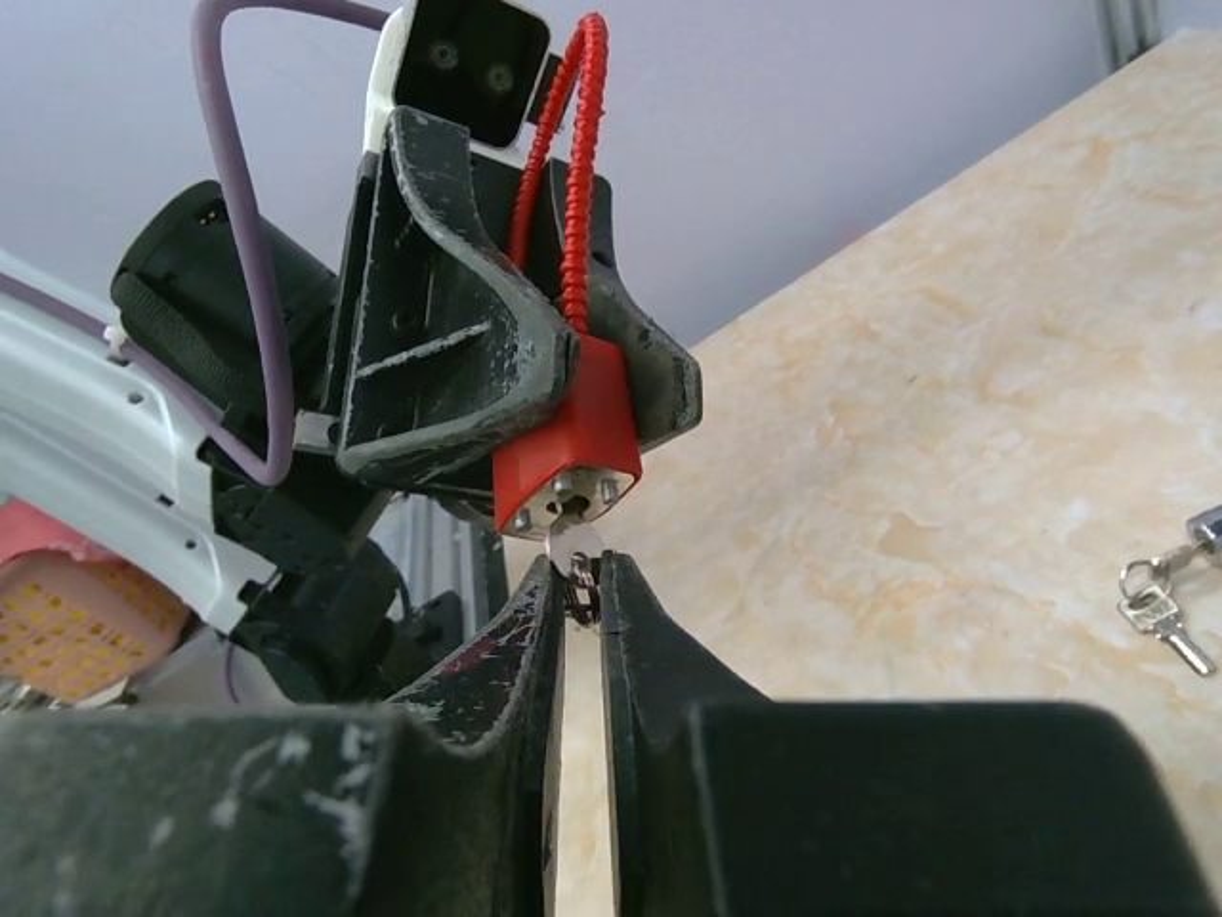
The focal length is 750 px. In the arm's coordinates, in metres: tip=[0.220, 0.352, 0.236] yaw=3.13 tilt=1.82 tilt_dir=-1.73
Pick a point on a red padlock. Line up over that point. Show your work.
Red padlock: pixel (573, 447)
Going straight down, the gripper lands at: (592, 566)
Gap right in the image ≈ 0.014 m, after correcting for the viewing angle (in raw pixels, the point is left of the landing spot)
Gap up in the image ≈ -0.009 m, after correcting for the viewing angle (in raw pixels, the point is above the landing spot)
Image right, in the arm's axes = (cos(yaw), sin(yaw)) = (cos(3.13), sin(3.13)) = (-1.000, 0.012)
Image up, in the arm's axes = (-sin(yaw), cos(yaw)) = (-0.012, -1.000)
Move = gap right * image right + gap up * image up = 0.014 * (-1.000, 0.012) + (-0.009) * (-0.012, -1.000) = (-0.014, 0.009) m
New position = tip + move = (0.220, 0.352) + (-0.014, 0.009) = (0.206, 0.361) m
Length of the move = sqrt((-0.014)^2 + 0.009^2) = 0.017 m
Lined up before the move (within 0.02 m)? 0.017 < 0.02, so yes
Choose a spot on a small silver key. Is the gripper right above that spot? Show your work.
Small silver key: pixel (569, 556)
Going straight down, the gripper lands at: (592, 566)
Gap right in the image ≈ 0.000 m
Gap up in the image ≈ -0.006 m
Image right, in the arm's axes = (cos(yaw), sin(yaw)) = (cos(3.13), sin(3.13)) = (-1.000, 0.012)
Image up, in the arm's axes = (-sin(yaw), cos(yaw)) = (-0.012, -1.000)
Move = gap right * image right + gap up * image up = 0.000 * (-1.000, 0.012) + (-0.006) * (-0.012, -1.000) = (0.000, 0.006) m
New position = tip + move = (0.220, 0.352) + (0.000, 0.006) = (0.220, 0.358) m
Length of the move = sqrt(0.000^2 + 0.006^2) = 0.006 m
Lined up (within 0.02 m)? 0.006 < 0.02, so yes
